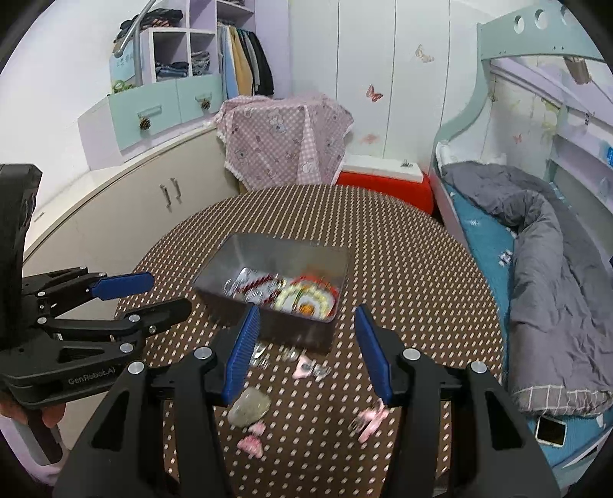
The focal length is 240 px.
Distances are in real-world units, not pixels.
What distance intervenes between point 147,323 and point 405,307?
0.263 metres

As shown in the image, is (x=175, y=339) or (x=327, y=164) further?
(x=327, y=164)

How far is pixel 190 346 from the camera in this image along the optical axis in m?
0.227

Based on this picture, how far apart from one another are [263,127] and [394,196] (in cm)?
91.9

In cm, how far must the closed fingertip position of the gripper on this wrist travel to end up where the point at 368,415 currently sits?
12.1

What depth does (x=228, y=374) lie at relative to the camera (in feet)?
0.223

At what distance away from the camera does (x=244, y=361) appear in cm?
8.6

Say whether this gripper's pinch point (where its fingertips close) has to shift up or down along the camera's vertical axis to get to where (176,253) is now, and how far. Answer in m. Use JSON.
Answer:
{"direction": "up", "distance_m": 0.030}

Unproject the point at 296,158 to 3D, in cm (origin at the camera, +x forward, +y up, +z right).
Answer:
(107.9, 44.0, -4.4)

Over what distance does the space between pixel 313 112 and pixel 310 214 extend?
0.832m

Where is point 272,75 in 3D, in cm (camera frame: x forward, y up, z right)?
(133.2, 123.9, -23.3)

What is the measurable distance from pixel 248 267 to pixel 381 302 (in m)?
0.178

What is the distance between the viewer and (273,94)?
1.424 meters

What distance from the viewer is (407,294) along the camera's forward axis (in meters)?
0.279

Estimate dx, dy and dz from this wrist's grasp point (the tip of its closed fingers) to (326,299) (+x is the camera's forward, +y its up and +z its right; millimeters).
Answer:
(144, -21, 23)

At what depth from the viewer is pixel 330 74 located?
1332mm

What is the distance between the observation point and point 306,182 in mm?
1068

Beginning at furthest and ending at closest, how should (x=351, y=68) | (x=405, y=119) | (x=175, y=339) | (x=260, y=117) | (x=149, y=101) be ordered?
(x=405, y=119) > (x=351, y=68) > (x=260, y=117) > (x=149, y=101) > (x=175, y=339)

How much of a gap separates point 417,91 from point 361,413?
70.56 inches

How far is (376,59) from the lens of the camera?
1.172 m

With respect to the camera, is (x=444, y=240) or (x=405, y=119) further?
(x=405, y=119)

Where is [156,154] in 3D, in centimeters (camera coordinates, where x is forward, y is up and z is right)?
(72.4, 36.9, -57.3)

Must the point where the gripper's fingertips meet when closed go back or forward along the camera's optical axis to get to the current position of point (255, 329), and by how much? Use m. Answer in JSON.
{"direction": "back", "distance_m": 0.019}

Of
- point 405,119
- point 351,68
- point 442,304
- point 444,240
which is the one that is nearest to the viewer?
point 442,304

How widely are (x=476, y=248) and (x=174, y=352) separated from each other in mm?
998

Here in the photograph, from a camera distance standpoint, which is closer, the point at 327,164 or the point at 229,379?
the point at 229,379

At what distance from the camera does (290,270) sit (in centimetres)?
29.0
